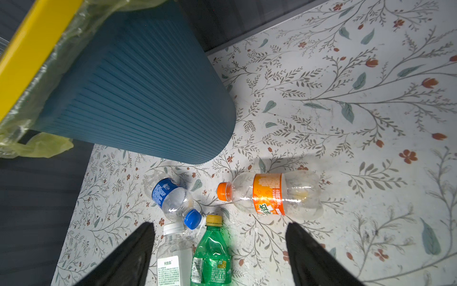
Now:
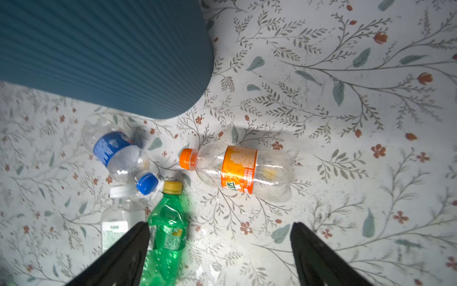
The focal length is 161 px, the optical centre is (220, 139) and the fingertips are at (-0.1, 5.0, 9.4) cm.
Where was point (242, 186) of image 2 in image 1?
[273, 207]
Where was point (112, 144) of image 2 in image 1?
[165, 187]
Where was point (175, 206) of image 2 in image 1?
[217, 238]
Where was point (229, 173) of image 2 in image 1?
[259, 195]
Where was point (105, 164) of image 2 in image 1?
[160, 204]
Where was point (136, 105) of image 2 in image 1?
[181, 153]
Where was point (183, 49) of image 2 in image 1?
[211, 108]
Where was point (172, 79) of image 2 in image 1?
[205, 128]
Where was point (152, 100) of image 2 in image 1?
[193, 146]
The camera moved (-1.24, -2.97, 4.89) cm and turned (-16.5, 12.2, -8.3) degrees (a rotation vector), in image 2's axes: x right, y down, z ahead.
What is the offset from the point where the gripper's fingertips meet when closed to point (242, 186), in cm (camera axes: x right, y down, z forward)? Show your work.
In image 1: (273, 207)
Lens distortion: small
Without the rotation = (273, 207) rotated by (16.5, -12.2, 8.3) degrees = (228, 159)
Disparity in y = 159 - 186 = -27 px
Pixels from centre = 159 - 139 = 20 px
Depth = (focal length * move down - pixels from centre * move ahead) / disparity = (161 * (-2.97) - 20 * 4.89) / (-27) = (-478.17 - 97.8) / (-27) = -575.97 / (-27) = 21.3 cm
Right of the camera ≈ 2.9 cm
Down from the camera ≈ 5.8 cm
From the fingertips = (right, down, depth) - fingertips = (2.9, 5.8, 21.3) - (-0.1, 5.0, 9.4) = (3.0, 0.8, 11.9) cm
Between the fingers? no
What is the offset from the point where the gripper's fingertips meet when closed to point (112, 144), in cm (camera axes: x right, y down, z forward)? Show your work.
In image 1: (165, 187)
Lens distortion: small, but non-square pixels can throw off triangulation
Depth by eye ≈ 26.3 cm
Right of the camera = (x - centre x) * depth / focal length = (112 - 220) * 26.3 / 161 = -17.6 cm
Down from the camera = (y - centre y) * depth / focal length = (144 - 139) * 26.3 / 161 = 0.8 cm
From the fingertips = (right, down, depth) - fingertips = (-17.6, 0.8, 26.3) - (-0.1, 5.0, 9.4) = (-17.5, -4.2, 16.9) cm
Between the fingers? no
